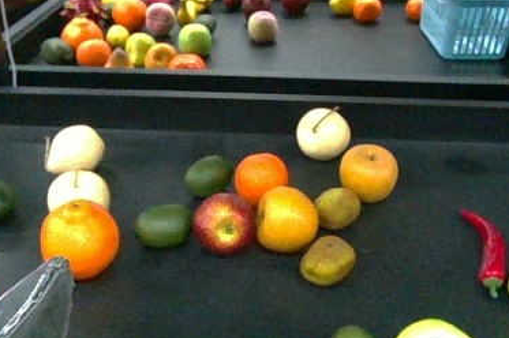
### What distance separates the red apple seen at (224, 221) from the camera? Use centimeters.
About 69.0 centimeters from the camera.

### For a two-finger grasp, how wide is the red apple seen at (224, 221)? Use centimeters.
I'd say 7.9 centimeters.

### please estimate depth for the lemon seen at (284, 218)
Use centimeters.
About 69.3 centimeters.

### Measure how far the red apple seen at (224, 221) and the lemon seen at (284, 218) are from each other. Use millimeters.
approx 76 millimeters

